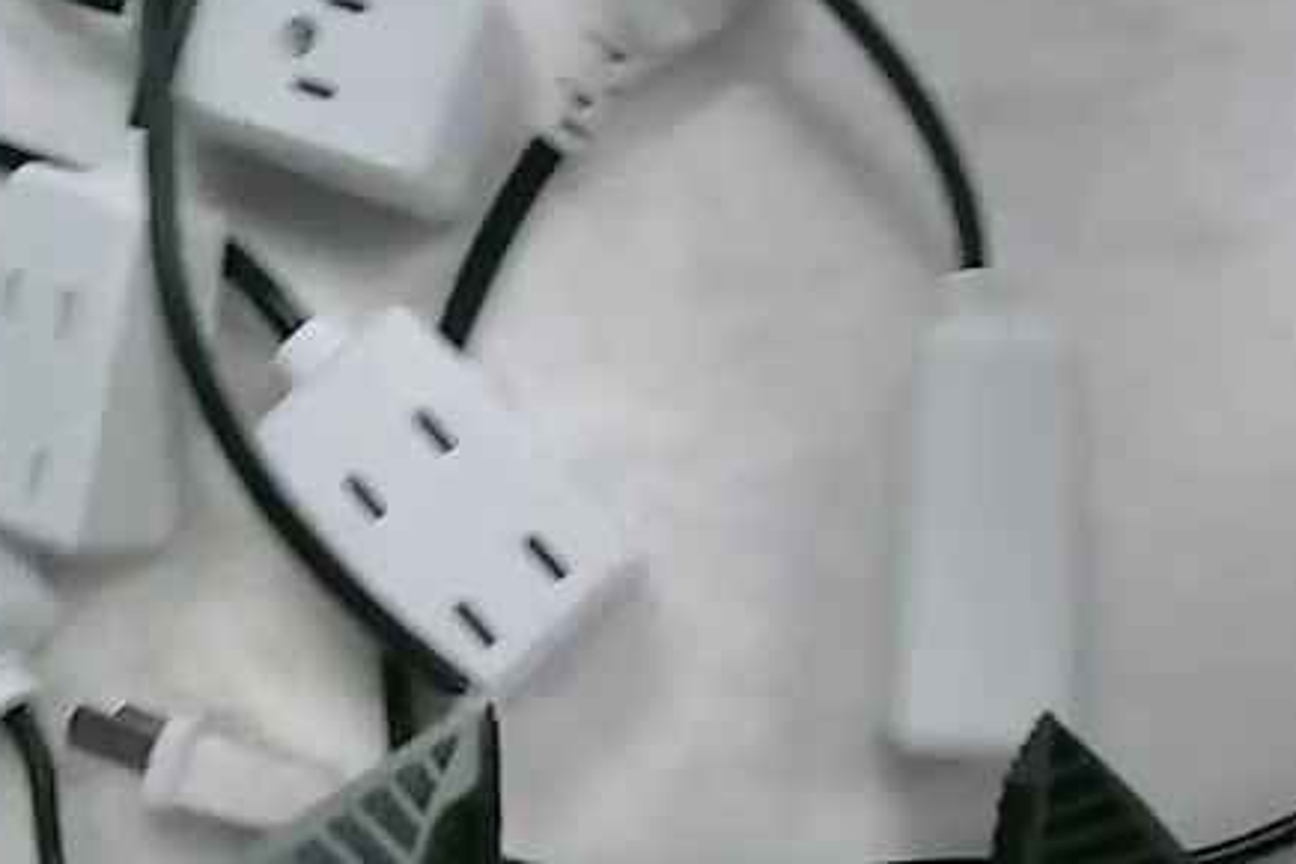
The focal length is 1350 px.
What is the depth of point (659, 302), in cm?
17.1
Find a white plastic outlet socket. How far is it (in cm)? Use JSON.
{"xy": [370, 72], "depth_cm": 17.5}
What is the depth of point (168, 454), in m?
0.184
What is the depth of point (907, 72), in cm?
16.4
